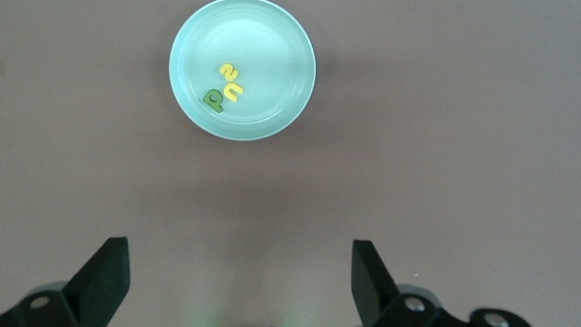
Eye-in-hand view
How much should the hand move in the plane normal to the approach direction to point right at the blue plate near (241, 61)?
24 millimeters left, 86 millimeters up
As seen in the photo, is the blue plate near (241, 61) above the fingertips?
Yes
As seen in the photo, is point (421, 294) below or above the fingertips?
Below
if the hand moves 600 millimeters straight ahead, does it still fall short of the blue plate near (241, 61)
No
